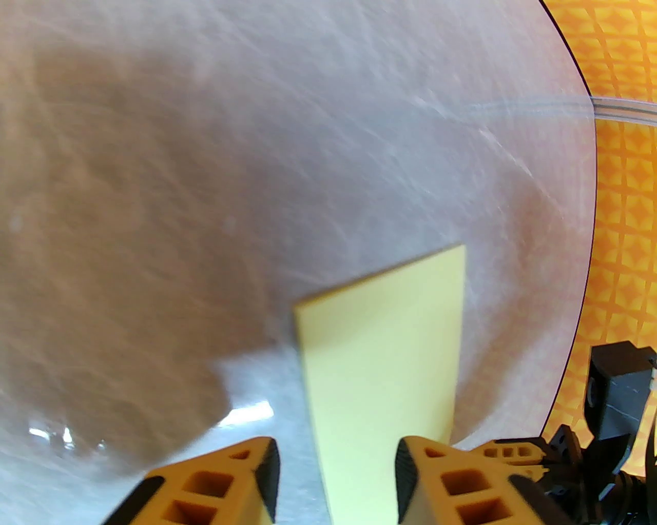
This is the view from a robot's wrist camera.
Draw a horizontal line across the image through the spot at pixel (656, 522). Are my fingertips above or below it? In the image, the fingertips are above the spot at pixel (656, 522).
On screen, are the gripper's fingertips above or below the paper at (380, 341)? In the image, the gripper's fingertips are below the paper at (380, 341).
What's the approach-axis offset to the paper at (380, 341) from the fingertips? 4.6 cm ahead.
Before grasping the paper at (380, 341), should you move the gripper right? Yes.
